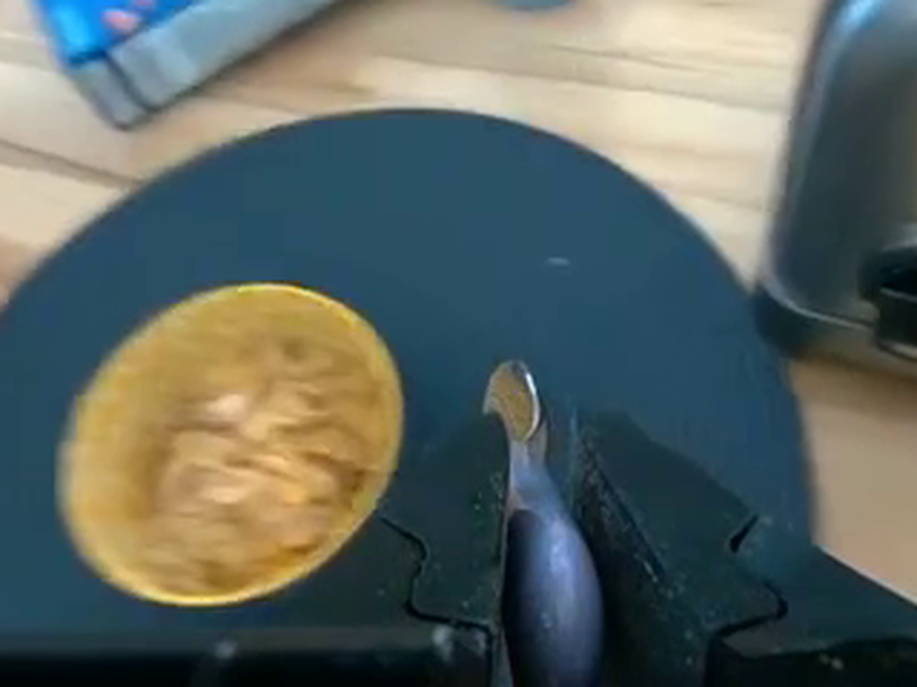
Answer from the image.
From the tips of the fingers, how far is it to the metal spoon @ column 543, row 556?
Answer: 2.4 cm
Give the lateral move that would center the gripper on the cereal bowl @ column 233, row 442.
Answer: 9.0 cm to the left
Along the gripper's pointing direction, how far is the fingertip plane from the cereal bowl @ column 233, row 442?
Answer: 18.6 cm
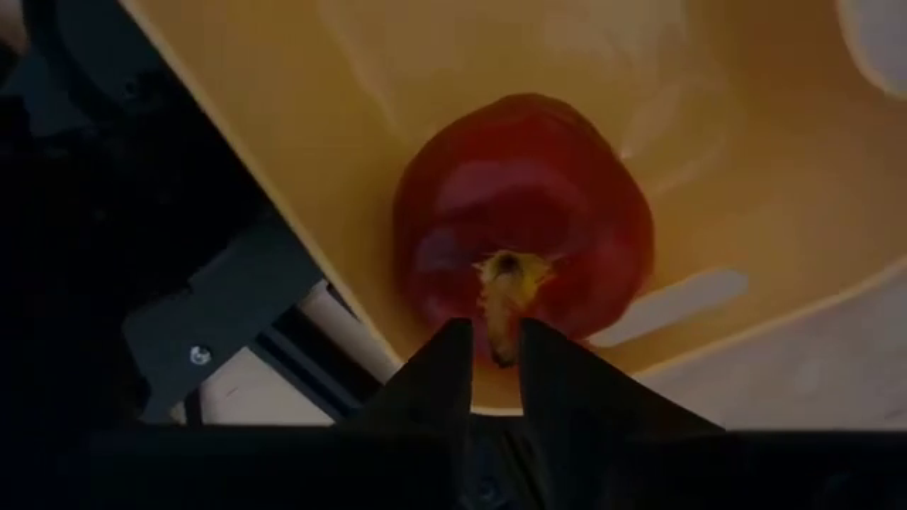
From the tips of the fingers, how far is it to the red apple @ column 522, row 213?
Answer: 3.1 cm
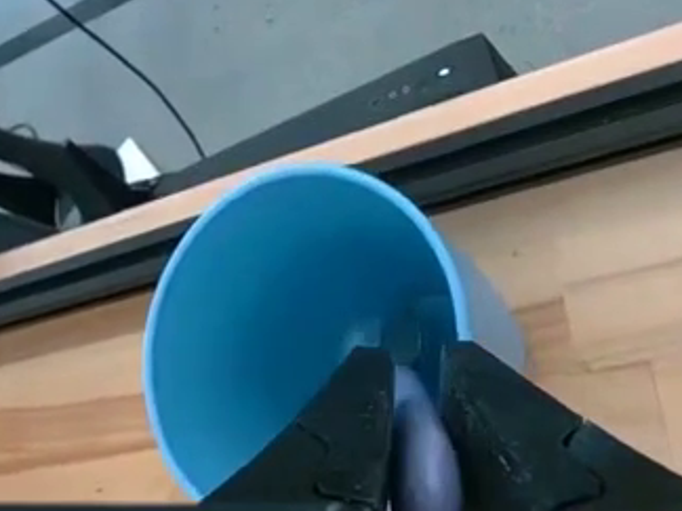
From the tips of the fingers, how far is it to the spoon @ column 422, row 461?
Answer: 2.7 cm
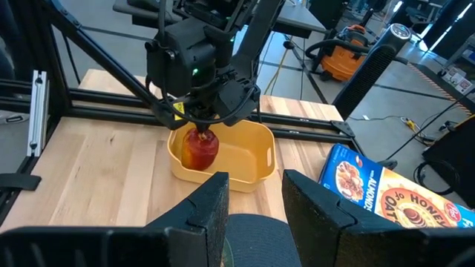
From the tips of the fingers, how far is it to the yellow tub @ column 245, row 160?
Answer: 43.5 cm
